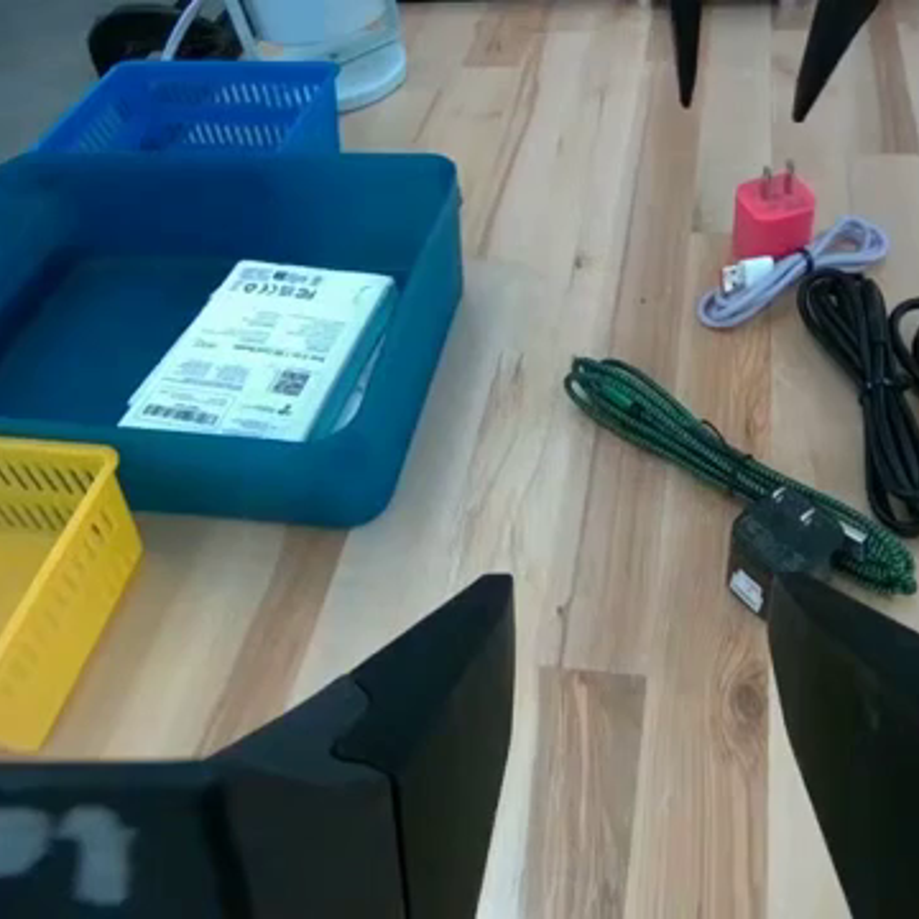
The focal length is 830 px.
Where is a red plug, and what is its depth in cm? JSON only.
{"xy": [777, 195], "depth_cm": 41.1}
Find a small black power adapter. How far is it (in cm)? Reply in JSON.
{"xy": [787, 537], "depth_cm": 28.8}
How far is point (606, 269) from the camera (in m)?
0.444
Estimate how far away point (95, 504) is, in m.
0.301
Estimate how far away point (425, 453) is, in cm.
37.6
